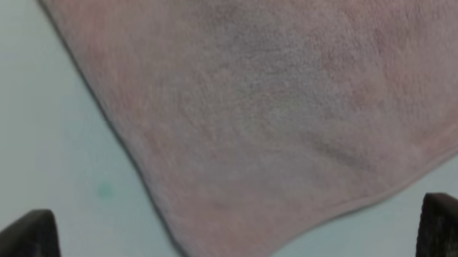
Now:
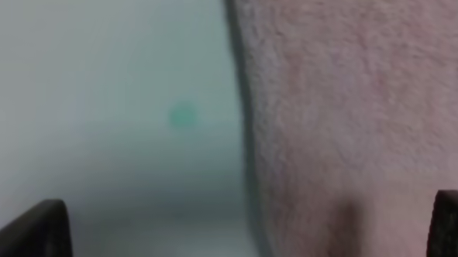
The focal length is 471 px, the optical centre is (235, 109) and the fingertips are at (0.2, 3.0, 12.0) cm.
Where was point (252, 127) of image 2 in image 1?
[145, 181]
